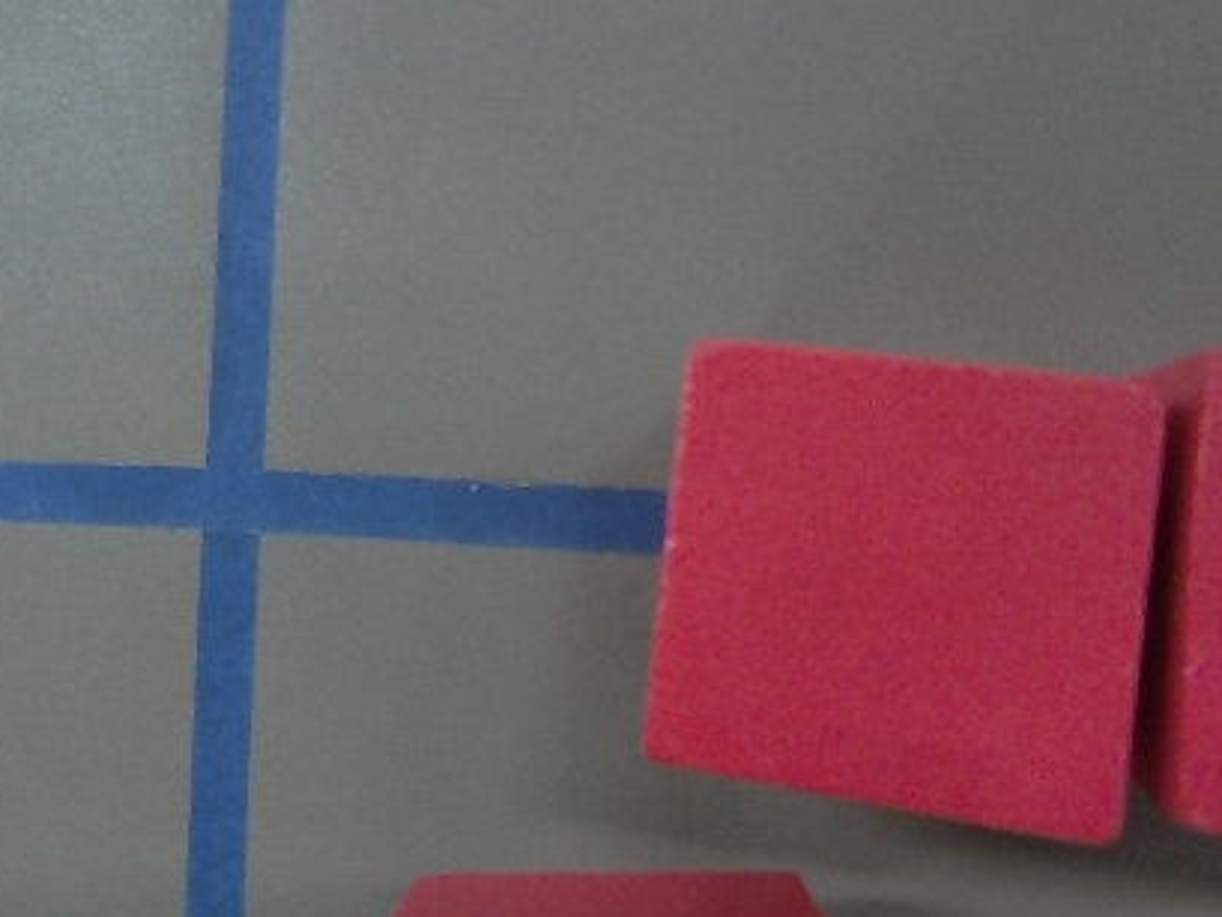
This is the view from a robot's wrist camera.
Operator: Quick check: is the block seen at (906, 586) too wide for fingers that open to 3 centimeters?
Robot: Yes.
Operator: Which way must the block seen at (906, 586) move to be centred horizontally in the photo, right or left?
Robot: Left.
